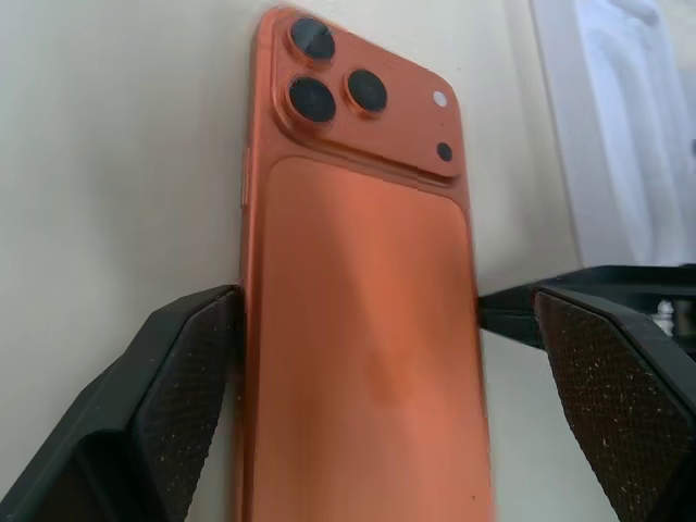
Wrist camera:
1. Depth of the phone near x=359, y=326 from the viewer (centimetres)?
It's roughly 10.8 centimetres from the lens.
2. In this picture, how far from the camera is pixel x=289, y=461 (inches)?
3.6 inches or so.
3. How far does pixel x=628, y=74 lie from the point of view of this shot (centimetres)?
Looks like 24.4 centimetres.
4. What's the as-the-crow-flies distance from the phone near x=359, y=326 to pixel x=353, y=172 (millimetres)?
Straight line: 41 millimetres.
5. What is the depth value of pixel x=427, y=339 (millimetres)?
Maybe 122 millimetres.
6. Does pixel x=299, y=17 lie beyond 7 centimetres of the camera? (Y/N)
Y
